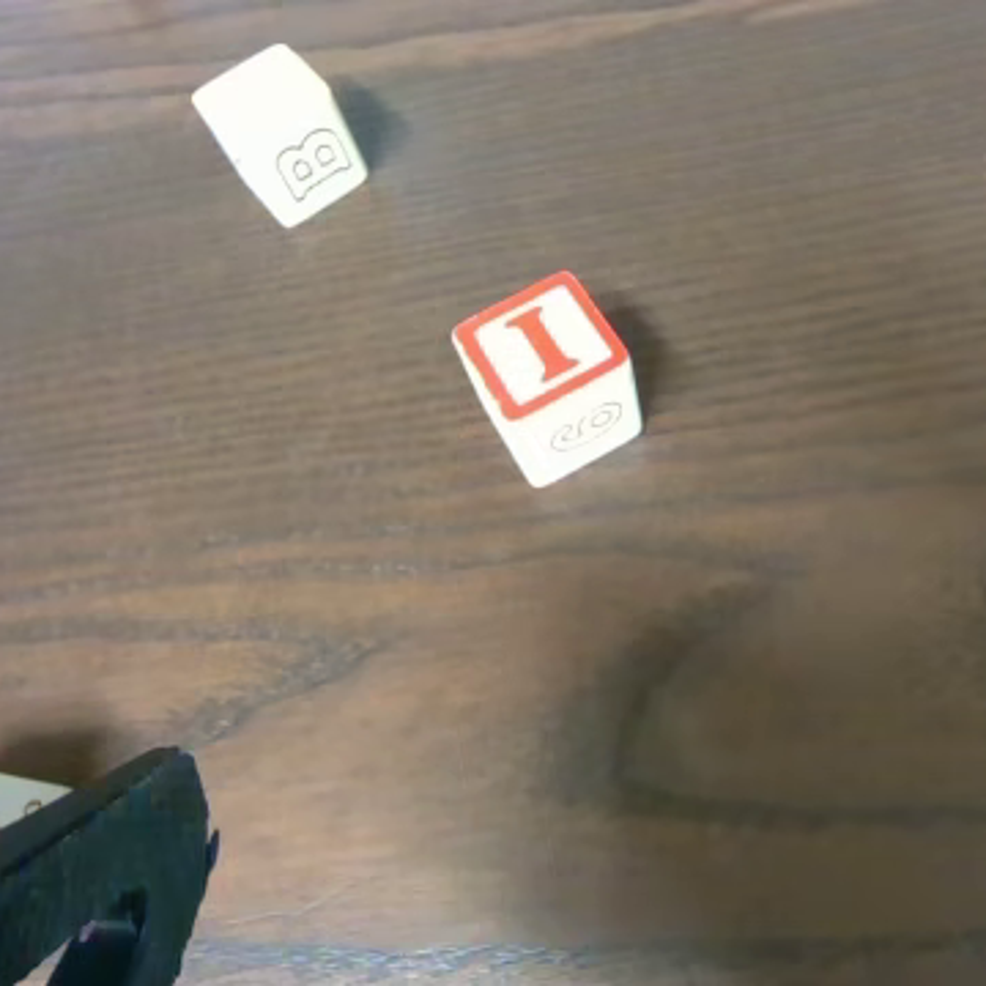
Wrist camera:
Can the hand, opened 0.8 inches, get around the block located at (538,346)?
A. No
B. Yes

A. No

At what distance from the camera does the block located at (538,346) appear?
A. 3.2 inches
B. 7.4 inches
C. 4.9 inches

B. 7.4 inches

